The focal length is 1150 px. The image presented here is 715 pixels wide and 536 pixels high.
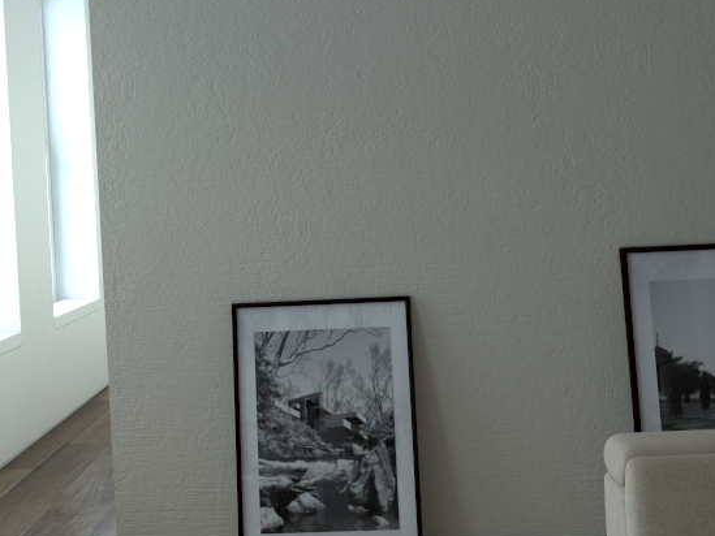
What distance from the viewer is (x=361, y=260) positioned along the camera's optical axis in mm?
4535

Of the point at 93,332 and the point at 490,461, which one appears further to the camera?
the point at 93,332

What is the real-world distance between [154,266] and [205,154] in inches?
19.2

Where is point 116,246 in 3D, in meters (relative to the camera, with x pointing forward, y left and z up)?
(4.54, 0.96, 0.08)

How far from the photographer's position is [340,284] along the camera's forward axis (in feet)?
14.9

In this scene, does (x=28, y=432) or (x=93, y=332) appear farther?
(x=93, y=332)

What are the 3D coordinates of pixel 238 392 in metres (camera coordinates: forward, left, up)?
(4.50, 0.46, -0.48)

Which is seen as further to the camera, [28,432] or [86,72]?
[86,72]

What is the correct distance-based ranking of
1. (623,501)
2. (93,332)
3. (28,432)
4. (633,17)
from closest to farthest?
(623,501) < (633,17) < (28,432) < (93,332)

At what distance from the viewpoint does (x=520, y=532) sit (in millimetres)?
4610

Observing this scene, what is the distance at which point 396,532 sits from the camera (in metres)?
4.44

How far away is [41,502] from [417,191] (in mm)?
2418

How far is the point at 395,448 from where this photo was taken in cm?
447

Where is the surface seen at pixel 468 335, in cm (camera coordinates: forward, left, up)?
(455, -43, -26)

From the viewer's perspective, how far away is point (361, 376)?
450 centimetres

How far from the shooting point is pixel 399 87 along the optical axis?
4.49 metres

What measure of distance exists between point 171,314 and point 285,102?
3.13 feet

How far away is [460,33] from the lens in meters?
4.47

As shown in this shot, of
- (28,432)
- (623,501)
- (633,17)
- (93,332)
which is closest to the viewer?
(623,501)

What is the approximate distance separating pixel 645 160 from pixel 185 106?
180 centimetres

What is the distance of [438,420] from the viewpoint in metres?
4.58

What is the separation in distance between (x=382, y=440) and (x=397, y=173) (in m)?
1.03

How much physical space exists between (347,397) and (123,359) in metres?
0.90
